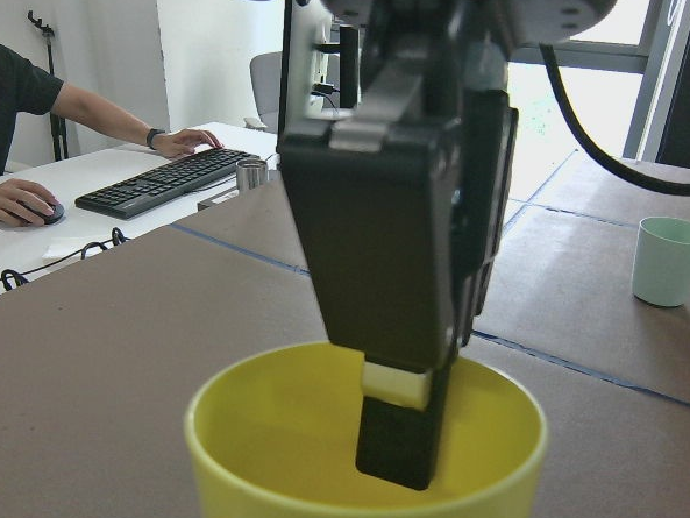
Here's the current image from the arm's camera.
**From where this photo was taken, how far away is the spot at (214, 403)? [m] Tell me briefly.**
The depth is 0.204 metres.

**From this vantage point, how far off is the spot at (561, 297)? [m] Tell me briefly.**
Its depth is about 0.617 metres.

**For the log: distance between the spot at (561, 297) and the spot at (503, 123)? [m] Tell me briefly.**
It's about 0.480 metres.

